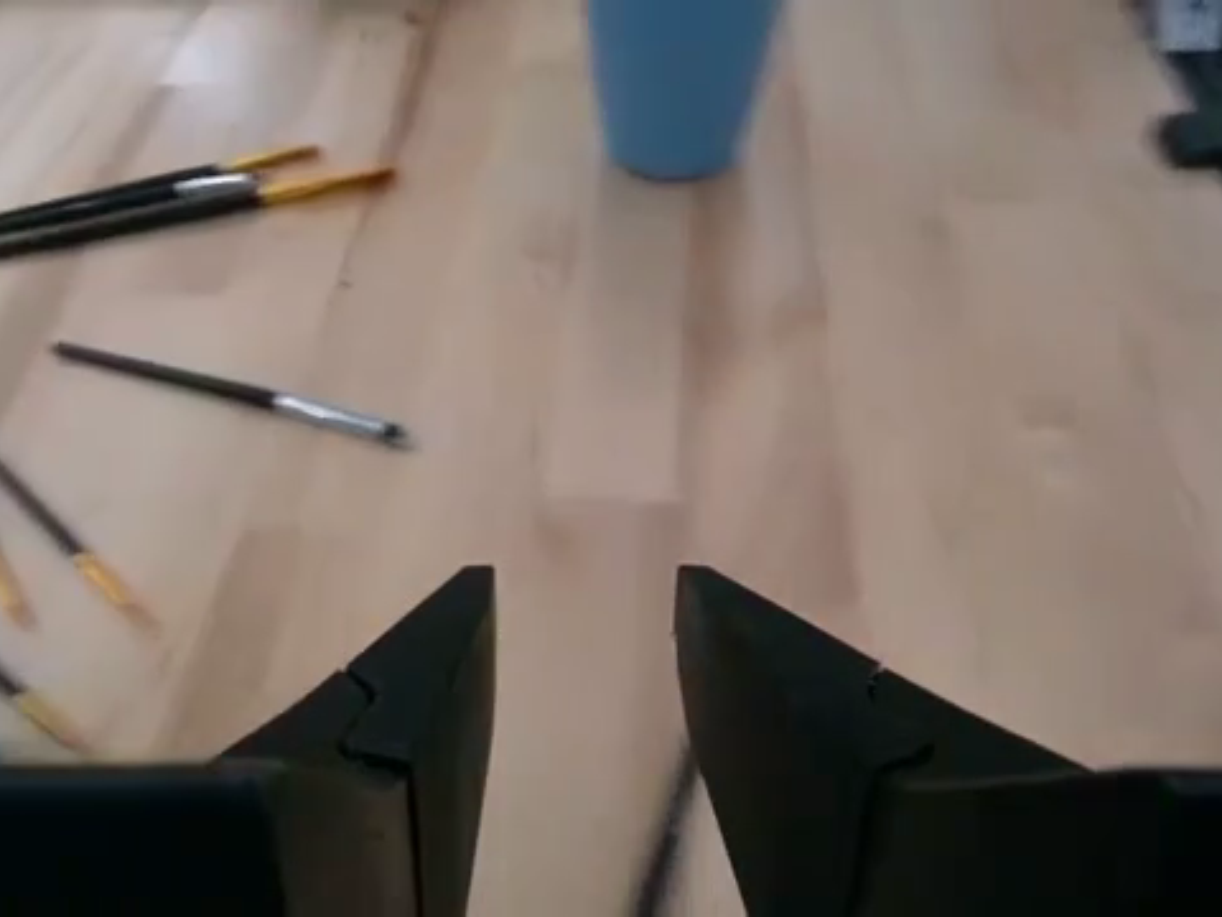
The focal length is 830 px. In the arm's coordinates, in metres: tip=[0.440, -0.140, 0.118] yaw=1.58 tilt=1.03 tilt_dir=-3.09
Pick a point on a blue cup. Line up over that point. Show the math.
Blue cup: pixel (678, 49)
Going straight down, the gripper lands at: (591, 845)
Offset right in the image ≈ 0.043 m
Offset up in the image ≈ 0.237 m
Image right, in the arm's axes = (cos(yaw), sin(yaw)) = (cos(1.58), sin(1.58)) = (-0.009, 1.000)
Image up, in the arm's axes = (-sin(yaw), cos(yaw)) = (-1.000, -0.009)
Move = offset right * image right + offset up * image up = 0.043 * (-0.009, 1.000) + 0.237 * (-1.000, -0.009) = (-0.237, 0.041) m
Goal = tip + move = (0.440, -0.140) + (-0.237, 0.041) = (0.203, -0.099) m
Length of the move = sqrt((-0.237)^2 + 0.041^2) = 0.241 m
Lined up to begin with (within 0.02 m)? 0.241 >= 0.02, so no
